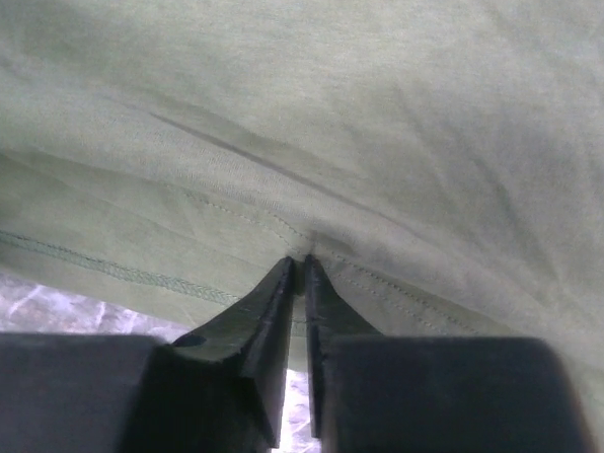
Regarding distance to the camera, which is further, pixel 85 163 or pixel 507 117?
pixel 85 163

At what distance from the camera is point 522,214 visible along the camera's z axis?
0.426 feet

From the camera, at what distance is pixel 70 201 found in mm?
156

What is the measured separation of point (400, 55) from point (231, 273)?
9.9cm

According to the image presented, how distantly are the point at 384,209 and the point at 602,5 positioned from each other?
8.5cm

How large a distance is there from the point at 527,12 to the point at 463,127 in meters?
0.04

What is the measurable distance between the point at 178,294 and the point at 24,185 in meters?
0.07

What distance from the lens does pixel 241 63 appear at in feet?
0.42

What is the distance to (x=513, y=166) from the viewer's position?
0.12 metres

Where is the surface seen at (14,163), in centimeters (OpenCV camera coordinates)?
(-10.9, -2.4, 15.2)

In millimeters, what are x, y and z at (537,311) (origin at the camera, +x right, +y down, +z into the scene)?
(87, 31, 144)

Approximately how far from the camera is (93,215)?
15.7cm

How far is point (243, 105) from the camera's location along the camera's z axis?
13.2cm

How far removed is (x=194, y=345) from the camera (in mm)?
75

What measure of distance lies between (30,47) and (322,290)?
12.7cm

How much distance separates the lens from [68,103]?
0.459ft

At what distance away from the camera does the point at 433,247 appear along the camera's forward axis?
141mm

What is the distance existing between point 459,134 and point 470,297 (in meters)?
0.06

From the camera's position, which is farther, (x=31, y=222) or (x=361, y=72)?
(x=31, y=222)

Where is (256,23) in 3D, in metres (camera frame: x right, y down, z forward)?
(-0.014, -0.062, 0.121)

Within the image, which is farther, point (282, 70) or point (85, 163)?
point (85, 163)
